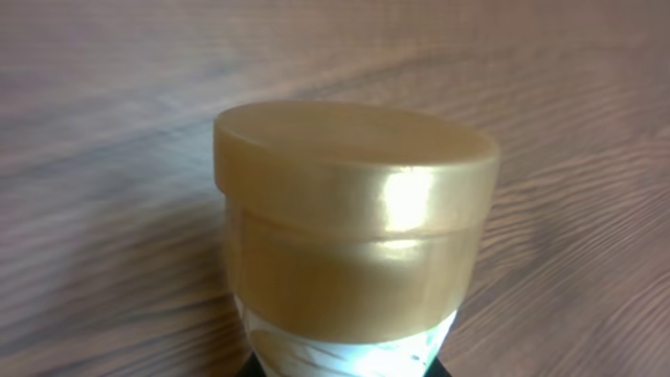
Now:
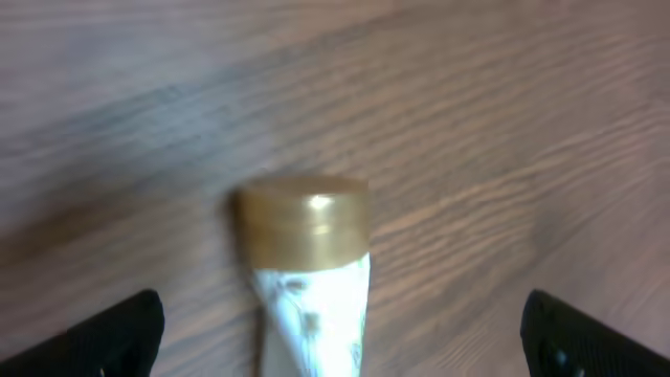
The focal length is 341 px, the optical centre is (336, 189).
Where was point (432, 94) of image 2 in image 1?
[448, 118]
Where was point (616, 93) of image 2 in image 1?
[602, 128]
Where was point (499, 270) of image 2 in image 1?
[505, 265]
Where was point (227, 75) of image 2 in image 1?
[303, 95]
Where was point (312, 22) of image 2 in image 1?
[361, 62]
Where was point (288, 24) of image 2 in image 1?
[345, 63]
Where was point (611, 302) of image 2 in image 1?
[610, 310]
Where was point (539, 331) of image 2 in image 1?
on the gripper
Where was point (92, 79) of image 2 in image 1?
[220, 92]
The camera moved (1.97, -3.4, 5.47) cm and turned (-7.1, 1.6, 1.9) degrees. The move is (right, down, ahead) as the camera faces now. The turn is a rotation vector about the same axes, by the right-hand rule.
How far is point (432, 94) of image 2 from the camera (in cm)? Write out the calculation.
Match in image 1: (448, 118)
Lens distortion: small
Corrected for the turn = (448, 118) rotated by (7.1, -1.6, -1.9) degrees = (438, 70)
Disparity in y = 70 - 94 = -24 px
Pixels from centre = 70 - 189 = -119 px
Depth = (focal length · move down - pixels from centre · move ahead) / disparity = (341 · (-3.4) - (-119) · 5.47) / (-24) = (-1159.4 - (-650.93)) / (-24) = -508.47 / (-24) = 21.2 cm
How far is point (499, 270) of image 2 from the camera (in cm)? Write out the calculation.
Match in image 1: (505, 265)
Lens distortion: small
Corrected for the turn = (505, 265) rotated by (7.1, -1.6, -1.9) degrees = (492, 216)
Disparity in y = 216 - 270 = -54 px
Pixels from centre = 216 - 189 = 27 px
Depth = (focal length · move down - pixels from centre · move ahead) / disparity = (341 · (-3.4) - 27 · 5.47) / (-54) = (-1159.4 - 147.69) / (-54) = -1307.09 / (-54) = 24.2 cm
